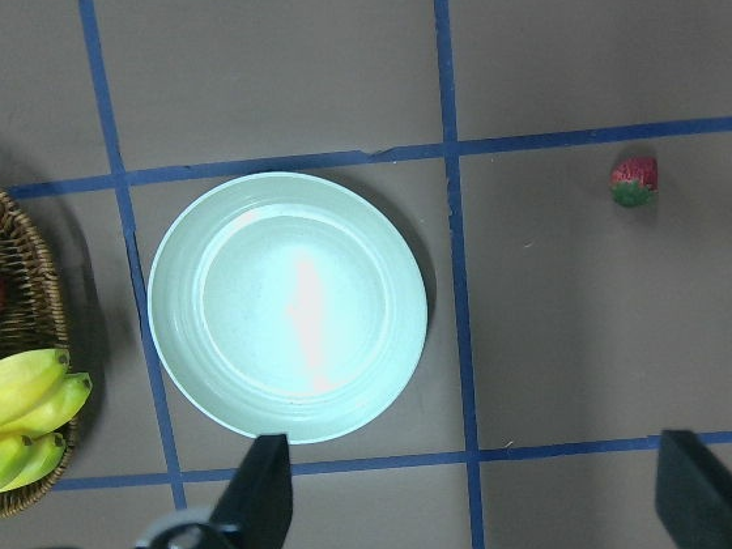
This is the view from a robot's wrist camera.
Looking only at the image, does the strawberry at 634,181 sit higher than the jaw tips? yes
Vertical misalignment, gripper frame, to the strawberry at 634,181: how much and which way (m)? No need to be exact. 0.06 up
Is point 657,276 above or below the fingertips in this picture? above
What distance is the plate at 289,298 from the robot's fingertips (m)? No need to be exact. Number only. 0.31
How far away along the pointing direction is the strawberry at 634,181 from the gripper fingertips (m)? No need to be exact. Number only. 0.27
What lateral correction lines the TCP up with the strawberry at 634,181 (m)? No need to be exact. 0.12 right
